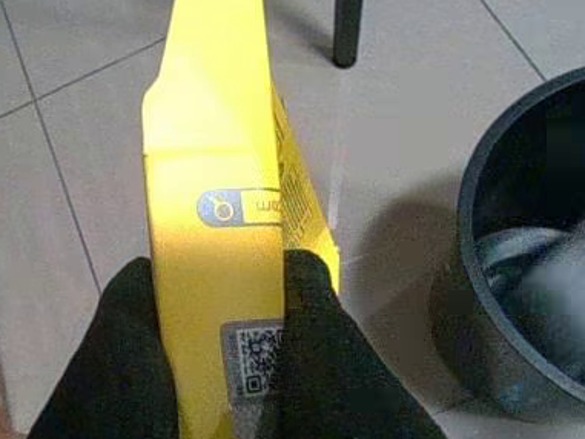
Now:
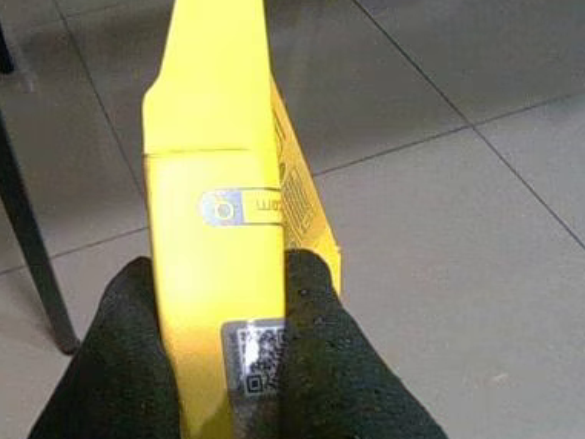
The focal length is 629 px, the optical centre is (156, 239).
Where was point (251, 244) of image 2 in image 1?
moved
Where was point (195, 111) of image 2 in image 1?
moved
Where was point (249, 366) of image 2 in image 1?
moved
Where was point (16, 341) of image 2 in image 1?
[289, 61]
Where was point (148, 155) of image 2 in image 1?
moved
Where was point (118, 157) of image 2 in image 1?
out of view
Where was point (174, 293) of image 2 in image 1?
moved
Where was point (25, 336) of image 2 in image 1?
[298, 55]
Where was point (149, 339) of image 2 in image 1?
on the gripper
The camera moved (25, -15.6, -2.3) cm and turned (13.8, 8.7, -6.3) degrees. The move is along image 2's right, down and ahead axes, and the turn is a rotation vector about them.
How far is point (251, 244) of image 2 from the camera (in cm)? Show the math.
Same point in image 1: it moved, so can't triangulate
Depth by eye: about 8.0 cm
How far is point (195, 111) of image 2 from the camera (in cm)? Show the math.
Same point in image 1: it moved, so can't triangulate
Depth by eye: about 8.8 cm
